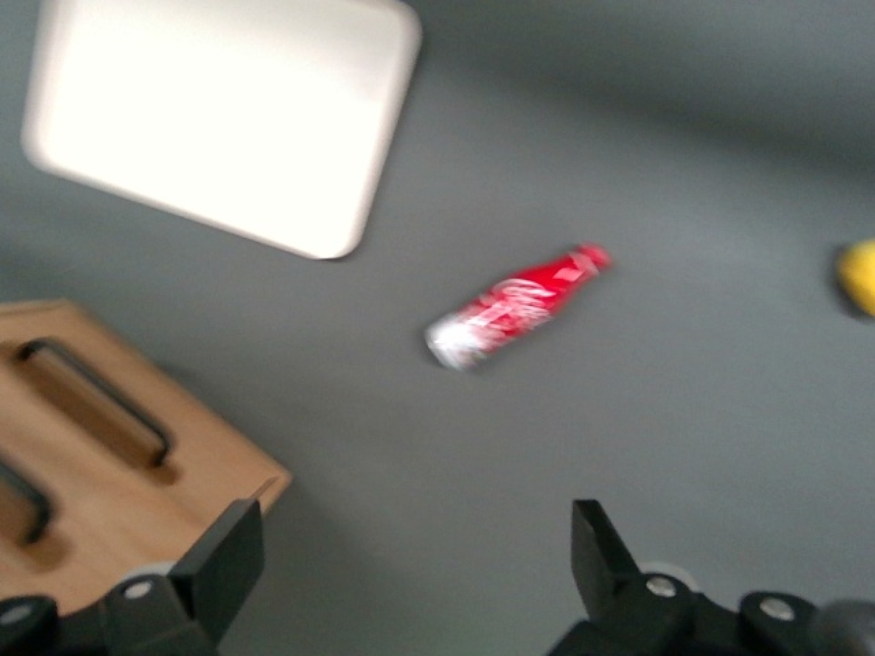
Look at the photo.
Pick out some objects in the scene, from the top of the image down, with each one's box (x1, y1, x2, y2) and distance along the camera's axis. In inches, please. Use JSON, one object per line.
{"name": "white tray", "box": [23, 0, 420, 258], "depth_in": 21.8}
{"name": "red soda bottle", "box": [425, 243, 611, 370], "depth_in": 21.1}

